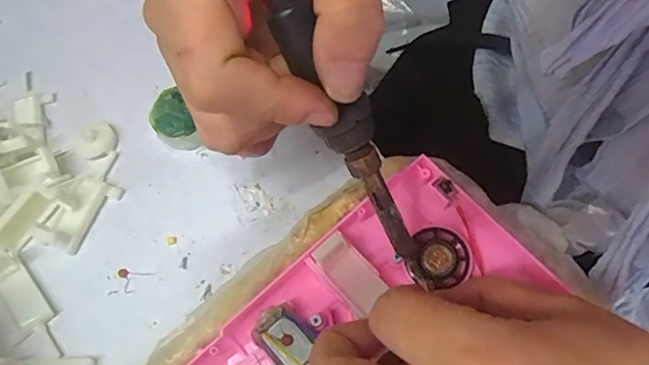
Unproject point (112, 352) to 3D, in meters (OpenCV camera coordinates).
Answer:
(-0.103, 0.083, 0.247)

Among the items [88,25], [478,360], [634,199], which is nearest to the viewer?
[478,360]

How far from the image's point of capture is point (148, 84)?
30.8cm

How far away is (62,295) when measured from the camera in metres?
0.258

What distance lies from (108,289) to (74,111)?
0.109m

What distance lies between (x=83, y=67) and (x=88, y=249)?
0.117m

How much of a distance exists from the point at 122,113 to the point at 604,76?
25.1cm

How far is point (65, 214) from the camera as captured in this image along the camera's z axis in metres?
0.269

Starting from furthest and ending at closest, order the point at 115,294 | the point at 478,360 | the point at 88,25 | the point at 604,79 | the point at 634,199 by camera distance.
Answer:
the point at 88,25
the point at 115,294
the point at 634,199
the point at 604,79
the point at 478,360

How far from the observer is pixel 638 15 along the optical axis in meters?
0.167

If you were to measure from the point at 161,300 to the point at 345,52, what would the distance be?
165 mm

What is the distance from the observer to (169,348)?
0.716ft

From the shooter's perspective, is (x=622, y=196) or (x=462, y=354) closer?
(x=462, y=354)

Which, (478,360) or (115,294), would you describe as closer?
(478,360)

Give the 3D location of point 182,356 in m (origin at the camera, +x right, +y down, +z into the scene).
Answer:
(-0.059, 0.072, 0.211)

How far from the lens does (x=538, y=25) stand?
239 millimetres

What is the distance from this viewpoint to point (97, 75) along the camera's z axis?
31.0cm

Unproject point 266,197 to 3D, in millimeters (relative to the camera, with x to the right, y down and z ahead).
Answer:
(-32, 8, 278)

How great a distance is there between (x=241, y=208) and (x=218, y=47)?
0.450 feet

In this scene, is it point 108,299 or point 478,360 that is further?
point 108,299

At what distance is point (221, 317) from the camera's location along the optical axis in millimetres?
215

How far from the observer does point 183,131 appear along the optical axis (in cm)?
27.5

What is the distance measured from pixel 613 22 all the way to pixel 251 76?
0.124 metres
